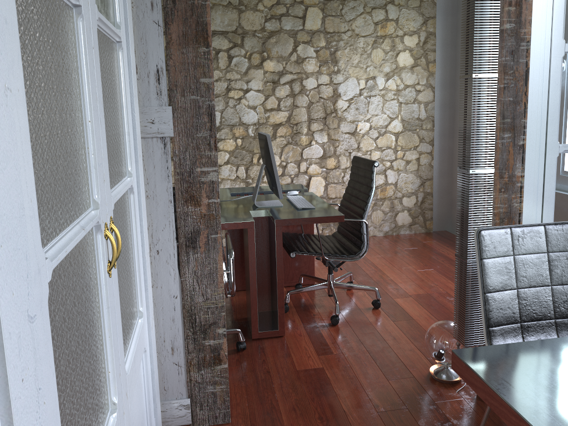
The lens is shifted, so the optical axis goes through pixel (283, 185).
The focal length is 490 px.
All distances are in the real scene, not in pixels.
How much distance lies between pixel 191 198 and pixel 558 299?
1.46 meters

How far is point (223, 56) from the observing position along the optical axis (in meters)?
4.72

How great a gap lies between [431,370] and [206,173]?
5.11 feet

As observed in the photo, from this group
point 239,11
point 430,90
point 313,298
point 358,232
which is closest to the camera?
point 358,232

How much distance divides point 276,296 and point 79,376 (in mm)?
2190

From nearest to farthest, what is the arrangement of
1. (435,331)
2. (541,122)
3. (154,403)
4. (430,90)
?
(154,403) < (541,122) < (435,331) < (430,90)

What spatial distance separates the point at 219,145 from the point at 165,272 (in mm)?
2903

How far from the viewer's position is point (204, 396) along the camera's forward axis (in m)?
2.14

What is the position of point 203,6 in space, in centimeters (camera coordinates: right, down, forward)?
(-31, -69, 190)

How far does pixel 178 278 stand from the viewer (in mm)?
2053

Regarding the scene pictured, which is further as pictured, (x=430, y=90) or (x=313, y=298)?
(x=430, y=90)

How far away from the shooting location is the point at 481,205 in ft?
7.01

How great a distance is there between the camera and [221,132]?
15.8 ft

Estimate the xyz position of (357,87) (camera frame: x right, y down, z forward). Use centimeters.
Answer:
(75, -99, 499)

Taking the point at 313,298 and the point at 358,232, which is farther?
the point at 313,298

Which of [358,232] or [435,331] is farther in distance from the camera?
[358,232]

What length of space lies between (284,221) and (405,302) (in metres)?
1.20

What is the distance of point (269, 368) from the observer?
2.63 m

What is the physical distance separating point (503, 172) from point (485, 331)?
0.71m

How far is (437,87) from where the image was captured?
516 cm

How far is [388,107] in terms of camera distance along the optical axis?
16.6ft

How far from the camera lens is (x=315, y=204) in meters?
3.28

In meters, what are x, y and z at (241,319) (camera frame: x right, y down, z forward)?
(-0.28, 0.89, 3.26)
